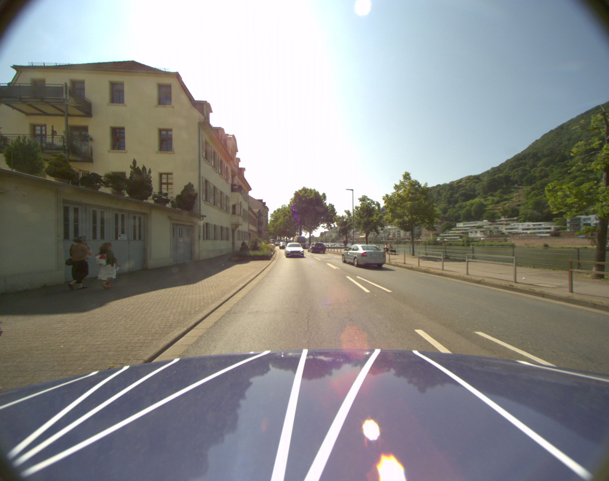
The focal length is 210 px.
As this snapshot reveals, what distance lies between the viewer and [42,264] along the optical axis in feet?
24.3

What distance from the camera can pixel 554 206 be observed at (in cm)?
863

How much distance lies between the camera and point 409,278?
1117 centimetres

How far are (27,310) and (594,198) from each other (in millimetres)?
18625

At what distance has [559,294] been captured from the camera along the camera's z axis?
6986 millimetres

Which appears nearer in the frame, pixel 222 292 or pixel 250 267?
pixel 222 292

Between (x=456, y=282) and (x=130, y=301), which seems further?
(x=456, y=282)

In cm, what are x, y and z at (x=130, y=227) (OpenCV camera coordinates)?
(-908, -79, 1109)

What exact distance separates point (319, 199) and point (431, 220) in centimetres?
3350

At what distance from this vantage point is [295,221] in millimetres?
66825

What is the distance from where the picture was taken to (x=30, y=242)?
23.3 feet

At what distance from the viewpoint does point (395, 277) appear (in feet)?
36.7

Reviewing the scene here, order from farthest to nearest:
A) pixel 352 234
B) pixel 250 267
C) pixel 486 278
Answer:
pixel 352 234 > pixel 250 267 > pixel 486 278

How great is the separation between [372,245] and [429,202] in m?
14.4

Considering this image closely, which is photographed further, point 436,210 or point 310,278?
point 436,210

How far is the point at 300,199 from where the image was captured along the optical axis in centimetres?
5083

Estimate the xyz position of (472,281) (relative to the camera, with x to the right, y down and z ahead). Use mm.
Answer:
(7304, 1687, 9372)

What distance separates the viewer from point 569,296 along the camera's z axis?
20.0 feet

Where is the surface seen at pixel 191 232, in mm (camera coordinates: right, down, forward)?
(-8653, -759, 16180)

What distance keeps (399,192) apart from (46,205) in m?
22.3

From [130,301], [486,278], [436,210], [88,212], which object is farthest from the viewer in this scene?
[436,210]

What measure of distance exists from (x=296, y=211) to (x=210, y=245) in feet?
116

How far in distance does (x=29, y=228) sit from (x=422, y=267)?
1853 cm
